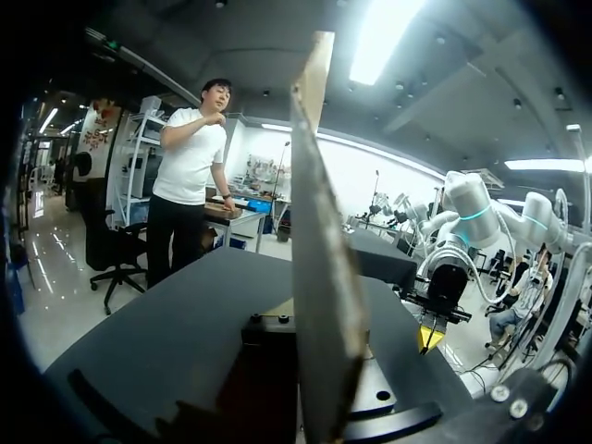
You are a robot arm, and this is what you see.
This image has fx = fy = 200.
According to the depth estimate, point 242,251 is 0.75 m from the camera.
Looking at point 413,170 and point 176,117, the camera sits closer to point 176,117.
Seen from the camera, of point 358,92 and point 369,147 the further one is point 369,147.
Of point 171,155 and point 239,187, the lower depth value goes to point 171,155.
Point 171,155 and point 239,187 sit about 3.73 m from each other.
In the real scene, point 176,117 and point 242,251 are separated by 0.75 m, point to point.
